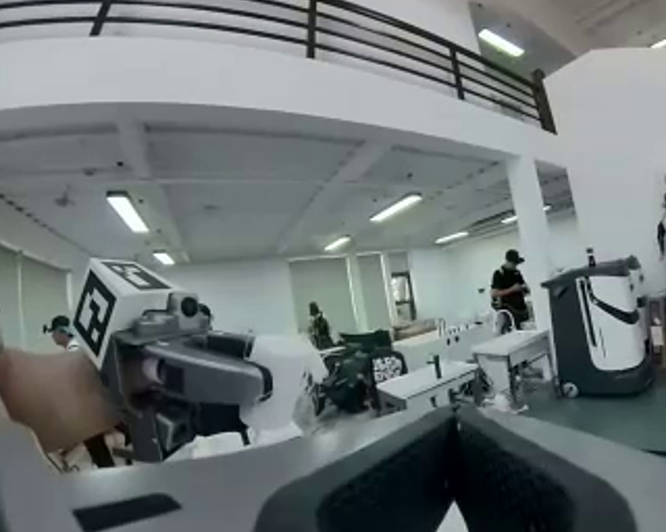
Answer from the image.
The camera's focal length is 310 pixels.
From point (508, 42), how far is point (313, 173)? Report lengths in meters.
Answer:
4.591 meters
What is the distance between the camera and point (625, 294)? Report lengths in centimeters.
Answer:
161.9 centimeters
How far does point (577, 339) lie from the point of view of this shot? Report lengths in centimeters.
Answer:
187.1 centimeters
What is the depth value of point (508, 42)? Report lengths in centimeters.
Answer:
439.6 centimeters
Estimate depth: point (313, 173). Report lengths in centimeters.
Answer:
351.2 centimeters
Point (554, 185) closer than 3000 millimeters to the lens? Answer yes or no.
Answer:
no
